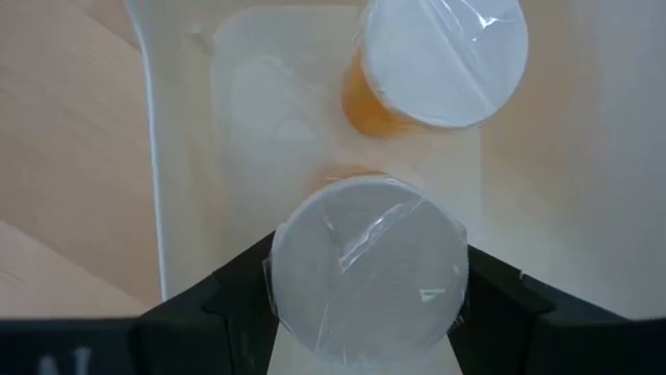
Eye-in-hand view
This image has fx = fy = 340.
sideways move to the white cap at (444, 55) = Right by 0.019 m.
